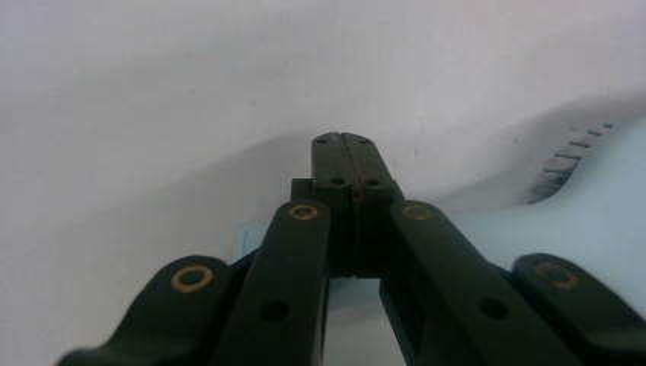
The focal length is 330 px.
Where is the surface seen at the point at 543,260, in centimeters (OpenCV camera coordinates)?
(4.4, 1.5, 6.5)

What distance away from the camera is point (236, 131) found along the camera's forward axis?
0.387ft

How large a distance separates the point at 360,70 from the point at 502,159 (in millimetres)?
66

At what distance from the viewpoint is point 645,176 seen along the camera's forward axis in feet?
0.392

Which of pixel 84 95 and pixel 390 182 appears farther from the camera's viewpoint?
pixel 84 95

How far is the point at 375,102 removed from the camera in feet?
0.409

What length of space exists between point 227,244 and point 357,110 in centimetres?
6.7

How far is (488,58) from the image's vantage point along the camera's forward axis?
0.131 m

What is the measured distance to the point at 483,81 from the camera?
0.428 ft

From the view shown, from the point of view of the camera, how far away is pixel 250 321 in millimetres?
50

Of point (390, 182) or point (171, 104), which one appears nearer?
point (390, 182)

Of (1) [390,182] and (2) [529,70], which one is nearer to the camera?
(1) [390,182]

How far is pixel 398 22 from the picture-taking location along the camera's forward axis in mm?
128

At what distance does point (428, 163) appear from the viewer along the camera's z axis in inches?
4.95

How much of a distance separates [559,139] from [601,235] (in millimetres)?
40

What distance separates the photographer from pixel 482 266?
6.2cm

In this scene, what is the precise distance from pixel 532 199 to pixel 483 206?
0.063 ft

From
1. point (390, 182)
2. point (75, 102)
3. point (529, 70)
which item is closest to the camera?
point (390, 182)

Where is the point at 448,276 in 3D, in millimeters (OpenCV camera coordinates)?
(23, 17, 60)

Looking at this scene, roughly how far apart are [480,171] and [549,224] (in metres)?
0.029

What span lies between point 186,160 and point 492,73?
0.401ft

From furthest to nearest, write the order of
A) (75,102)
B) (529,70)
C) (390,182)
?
(529,70), (75,102), (390,182)

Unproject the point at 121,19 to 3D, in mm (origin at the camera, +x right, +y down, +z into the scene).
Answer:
(-71, -58, 116)
